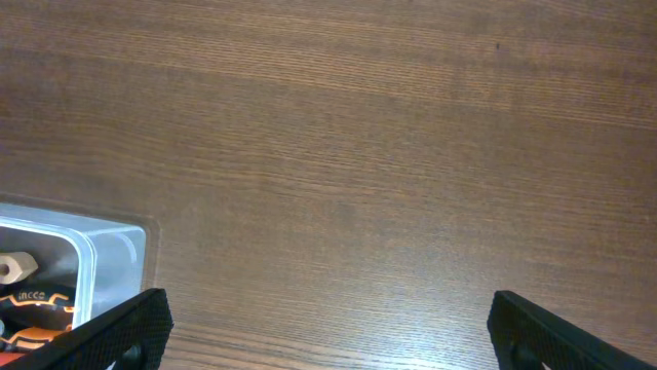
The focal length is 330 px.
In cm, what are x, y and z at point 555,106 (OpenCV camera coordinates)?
(22.4, -7.5, 32.1)

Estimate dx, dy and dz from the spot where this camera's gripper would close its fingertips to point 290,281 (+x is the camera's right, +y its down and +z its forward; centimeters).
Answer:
(-3.4, 5.8, 22.2)

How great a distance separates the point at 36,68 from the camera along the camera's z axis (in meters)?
0.312

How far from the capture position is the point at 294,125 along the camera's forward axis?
316mm

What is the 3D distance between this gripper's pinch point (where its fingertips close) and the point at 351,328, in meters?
0.246

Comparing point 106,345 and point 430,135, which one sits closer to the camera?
point 106,345

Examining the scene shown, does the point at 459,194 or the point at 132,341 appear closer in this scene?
the point at 132,341

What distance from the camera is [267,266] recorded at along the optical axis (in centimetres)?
31.6

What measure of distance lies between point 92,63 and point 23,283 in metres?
0.214

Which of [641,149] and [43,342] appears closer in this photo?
[43,342]

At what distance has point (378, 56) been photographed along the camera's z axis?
0.318 metres

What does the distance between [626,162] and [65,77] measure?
0.548 m

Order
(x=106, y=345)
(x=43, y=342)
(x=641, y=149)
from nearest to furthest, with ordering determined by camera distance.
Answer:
1. (x=106, y=345)
2. (x=43, y=342)
3. (x=641, y=149)

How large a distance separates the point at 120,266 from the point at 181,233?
6.2 cm

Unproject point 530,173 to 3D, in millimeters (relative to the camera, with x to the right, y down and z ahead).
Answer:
(198, -10, 321)

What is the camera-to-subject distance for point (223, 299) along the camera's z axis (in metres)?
0.315

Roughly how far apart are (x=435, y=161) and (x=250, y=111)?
0.183m

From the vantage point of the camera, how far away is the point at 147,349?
8.5cm

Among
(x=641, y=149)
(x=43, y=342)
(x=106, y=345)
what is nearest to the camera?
(x=106, y=345)

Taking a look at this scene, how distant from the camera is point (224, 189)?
315 mm

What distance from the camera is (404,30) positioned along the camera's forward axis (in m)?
0.318

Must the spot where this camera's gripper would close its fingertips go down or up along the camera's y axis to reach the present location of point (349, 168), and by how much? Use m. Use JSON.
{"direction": "up", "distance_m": 0.050}

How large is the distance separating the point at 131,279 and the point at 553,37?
1.486 ft

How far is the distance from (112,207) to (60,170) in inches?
2.38

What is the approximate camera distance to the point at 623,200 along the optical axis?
12.70 inches

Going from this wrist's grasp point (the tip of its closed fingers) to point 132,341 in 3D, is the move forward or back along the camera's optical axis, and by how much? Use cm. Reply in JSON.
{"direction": "back", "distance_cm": 1.7}

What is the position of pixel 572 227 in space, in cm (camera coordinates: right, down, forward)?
(24.1, 4.3, 32.2)
